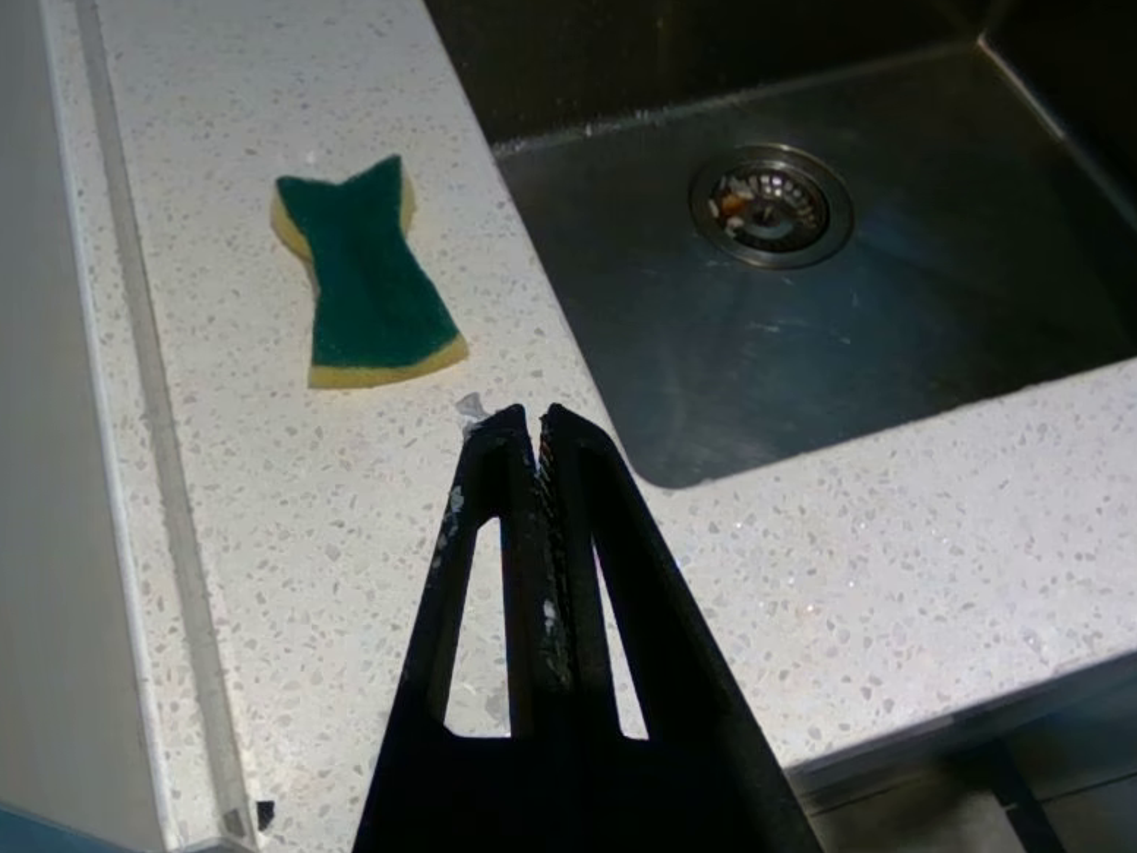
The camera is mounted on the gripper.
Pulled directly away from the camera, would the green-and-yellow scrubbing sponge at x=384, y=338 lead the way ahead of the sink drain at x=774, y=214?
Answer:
no
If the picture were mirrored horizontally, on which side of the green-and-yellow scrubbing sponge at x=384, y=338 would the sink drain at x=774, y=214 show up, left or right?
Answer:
left
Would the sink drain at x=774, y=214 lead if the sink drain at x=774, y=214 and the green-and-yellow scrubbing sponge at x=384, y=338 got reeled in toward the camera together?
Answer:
no
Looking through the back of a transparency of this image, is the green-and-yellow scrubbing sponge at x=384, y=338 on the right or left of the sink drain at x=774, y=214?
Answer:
right
